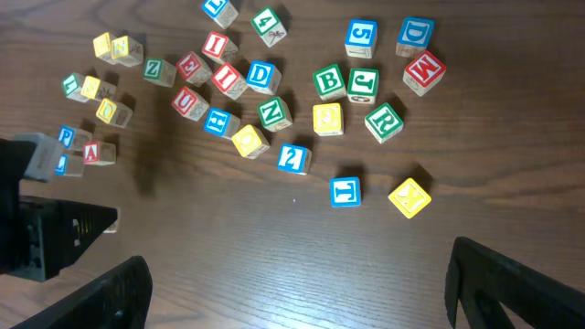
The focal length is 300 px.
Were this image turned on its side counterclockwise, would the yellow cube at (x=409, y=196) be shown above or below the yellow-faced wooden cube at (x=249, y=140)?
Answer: Above.
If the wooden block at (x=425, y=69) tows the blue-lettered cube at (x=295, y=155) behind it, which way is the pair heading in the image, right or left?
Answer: Right.
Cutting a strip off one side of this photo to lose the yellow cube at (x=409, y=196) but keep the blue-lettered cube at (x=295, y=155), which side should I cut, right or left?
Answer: Right.
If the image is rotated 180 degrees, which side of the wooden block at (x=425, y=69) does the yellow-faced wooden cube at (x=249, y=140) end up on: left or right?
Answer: Right.
